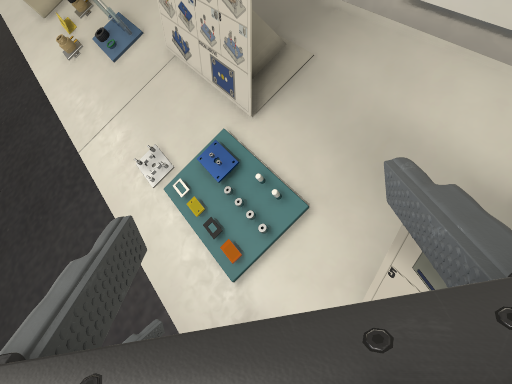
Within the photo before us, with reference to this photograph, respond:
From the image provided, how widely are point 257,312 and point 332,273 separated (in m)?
0.141

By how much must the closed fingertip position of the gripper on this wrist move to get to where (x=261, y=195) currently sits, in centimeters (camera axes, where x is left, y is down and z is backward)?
(-1.0, -0.1, -49.4)

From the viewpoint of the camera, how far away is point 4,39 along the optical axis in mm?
3996

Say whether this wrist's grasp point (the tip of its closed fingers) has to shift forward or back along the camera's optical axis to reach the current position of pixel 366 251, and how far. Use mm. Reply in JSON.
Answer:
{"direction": "forward", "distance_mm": 387}

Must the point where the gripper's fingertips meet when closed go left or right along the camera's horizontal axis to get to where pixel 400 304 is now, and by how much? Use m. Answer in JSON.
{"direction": "right", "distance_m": 0.025}

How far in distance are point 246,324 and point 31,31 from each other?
179.7 centimetres

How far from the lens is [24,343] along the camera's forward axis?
9.3 centimetres

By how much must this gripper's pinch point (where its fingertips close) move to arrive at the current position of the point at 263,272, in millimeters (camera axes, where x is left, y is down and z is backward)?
(-12, 132, -443)

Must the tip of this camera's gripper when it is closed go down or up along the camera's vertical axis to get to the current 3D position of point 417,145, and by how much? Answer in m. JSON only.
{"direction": "up", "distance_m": 0.085}

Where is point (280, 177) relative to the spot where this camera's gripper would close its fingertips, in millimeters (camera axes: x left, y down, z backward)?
(-46, -35, -505)

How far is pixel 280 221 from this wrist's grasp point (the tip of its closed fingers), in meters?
0.461

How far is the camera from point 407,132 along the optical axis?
59.0cm

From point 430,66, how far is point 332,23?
0.249 meters

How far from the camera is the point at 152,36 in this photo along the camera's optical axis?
1039 millimetres

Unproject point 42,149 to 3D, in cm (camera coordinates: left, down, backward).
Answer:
(169.5, -33.7, -272.8)

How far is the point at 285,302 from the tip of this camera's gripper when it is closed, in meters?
0.444

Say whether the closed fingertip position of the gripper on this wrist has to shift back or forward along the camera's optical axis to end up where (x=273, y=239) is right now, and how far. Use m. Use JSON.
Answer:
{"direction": "forward", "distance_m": 0.449}

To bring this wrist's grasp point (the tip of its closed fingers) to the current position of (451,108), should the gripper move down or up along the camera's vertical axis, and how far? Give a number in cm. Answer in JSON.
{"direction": "up", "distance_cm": 14.7}

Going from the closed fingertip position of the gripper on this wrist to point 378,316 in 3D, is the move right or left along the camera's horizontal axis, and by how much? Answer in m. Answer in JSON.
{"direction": "right", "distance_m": 0.020}

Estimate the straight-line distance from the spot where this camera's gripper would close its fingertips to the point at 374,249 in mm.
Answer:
433
